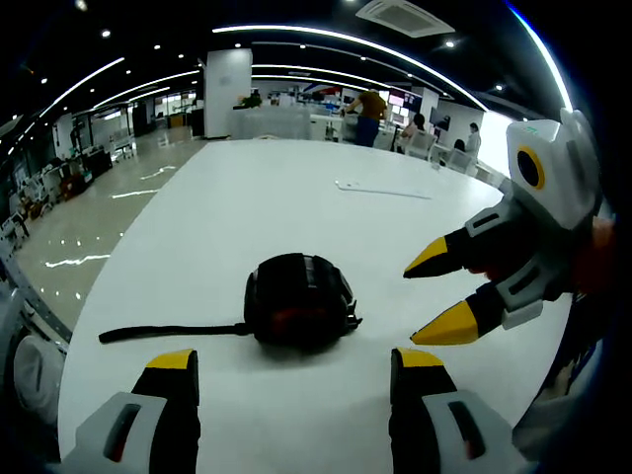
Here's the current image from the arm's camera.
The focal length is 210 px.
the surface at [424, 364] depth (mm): 79
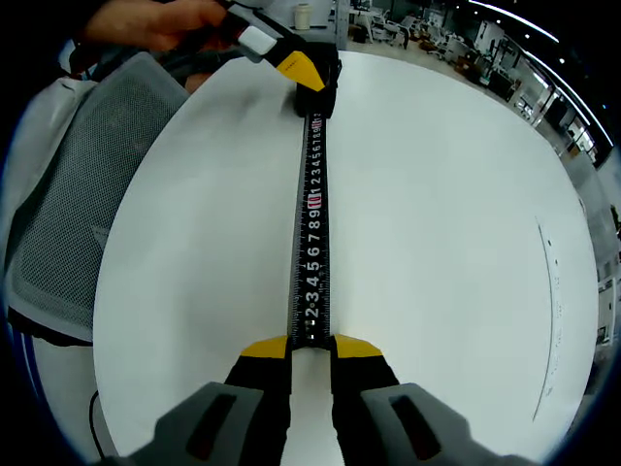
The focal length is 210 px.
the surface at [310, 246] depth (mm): 133
